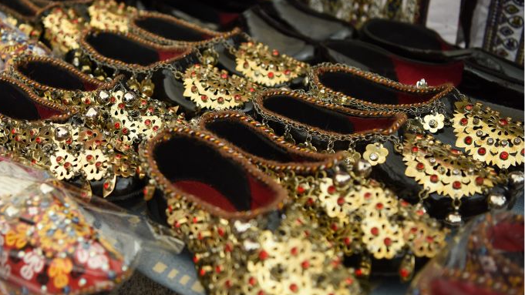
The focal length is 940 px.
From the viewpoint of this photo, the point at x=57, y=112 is 83.1 centimeters away.
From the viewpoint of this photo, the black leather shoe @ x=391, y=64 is 95.7 centimeters away.
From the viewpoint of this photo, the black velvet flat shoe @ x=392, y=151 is 76.0 centimeters away.
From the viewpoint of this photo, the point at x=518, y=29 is 101.6 centimeters away.
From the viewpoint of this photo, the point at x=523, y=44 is 101.5 centimeters away.
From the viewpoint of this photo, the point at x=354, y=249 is 69.7 centimeters away.
